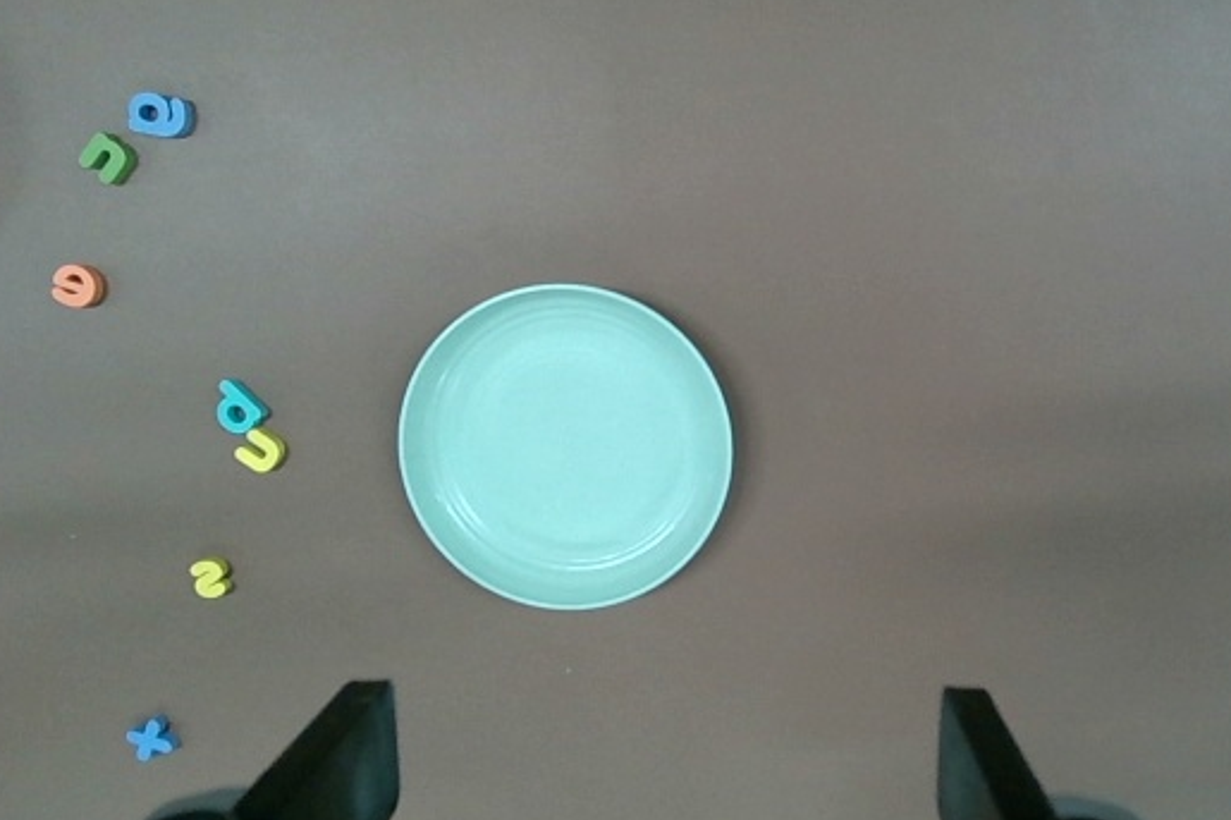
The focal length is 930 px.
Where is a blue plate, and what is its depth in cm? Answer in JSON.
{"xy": [565, 438], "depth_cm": 56.9}
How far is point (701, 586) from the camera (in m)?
0.586
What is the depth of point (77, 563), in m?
0.590
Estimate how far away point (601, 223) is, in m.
0.553
